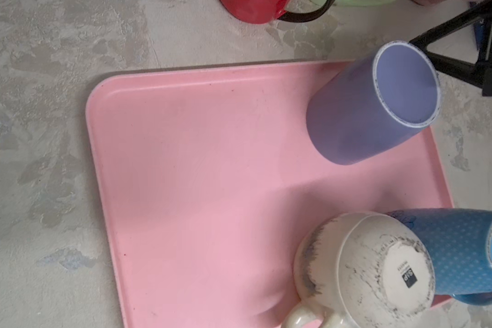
- Distance between the blue mug near column 477, row 243 and the purple mug near column 377, row 104 please
[cm]
= 12.8
- Determine the physical width of the purple mug near column 377, row 104. [cm]
= 7.9
